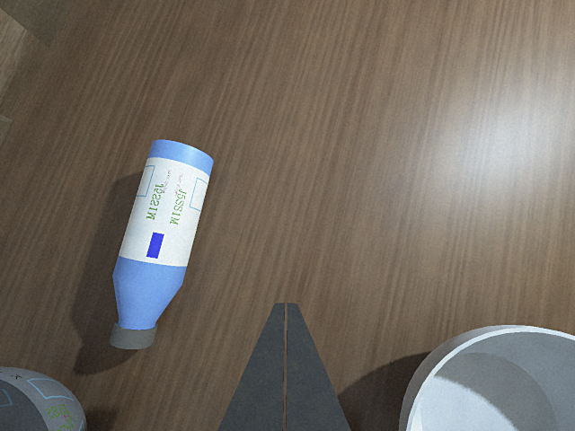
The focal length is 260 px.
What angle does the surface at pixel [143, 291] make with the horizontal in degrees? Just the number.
34
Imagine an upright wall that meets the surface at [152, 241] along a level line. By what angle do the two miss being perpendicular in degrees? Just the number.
20
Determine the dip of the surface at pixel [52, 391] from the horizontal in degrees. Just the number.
69
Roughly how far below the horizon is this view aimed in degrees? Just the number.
78
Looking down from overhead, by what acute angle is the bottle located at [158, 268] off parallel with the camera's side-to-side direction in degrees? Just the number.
79
